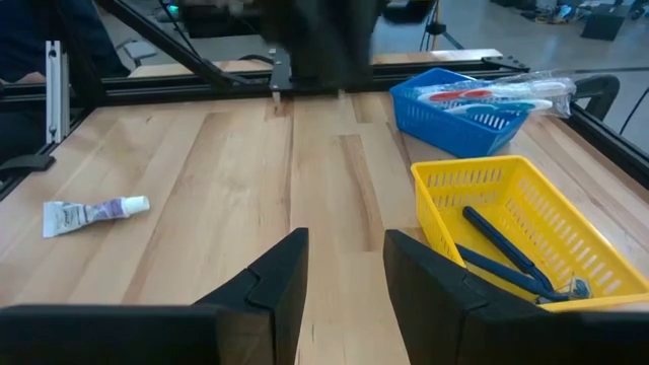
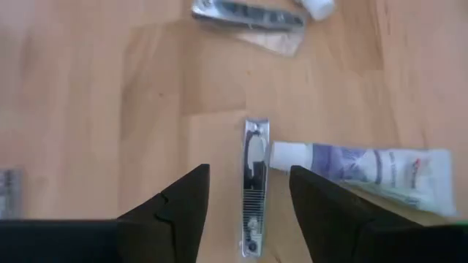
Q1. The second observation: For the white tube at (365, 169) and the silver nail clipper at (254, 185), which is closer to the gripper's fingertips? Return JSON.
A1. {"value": "silver nail clipper"}

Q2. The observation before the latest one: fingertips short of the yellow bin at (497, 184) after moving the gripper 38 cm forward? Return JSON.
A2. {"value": false}

